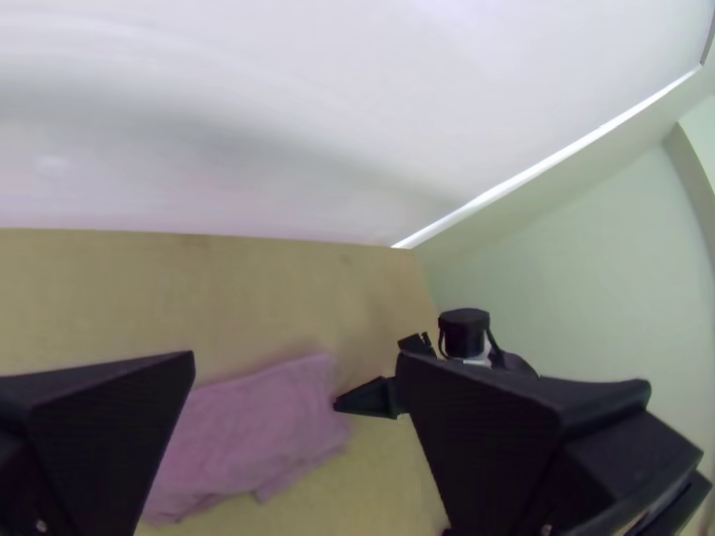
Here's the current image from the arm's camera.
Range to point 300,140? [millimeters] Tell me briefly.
The range from the camera to point 300,140 is 471 millimeters.
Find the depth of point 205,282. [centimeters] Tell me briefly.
The depth of point 205,282 is 41.2 centimeters.
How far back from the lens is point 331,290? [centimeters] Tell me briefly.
Point 331,290 has a depth from the camera of 59.4 centimeters.
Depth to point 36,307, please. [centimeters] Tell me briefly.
In this image, the depth of point 36,307 is roughly 23.3 centimeters.
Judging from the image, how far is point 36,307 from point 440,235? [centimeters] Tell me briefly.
Measured in 3D, the distance from point 36,307 to point 440,235 is 115.3 centimeters.
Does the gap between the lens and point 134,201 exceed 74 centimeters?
no
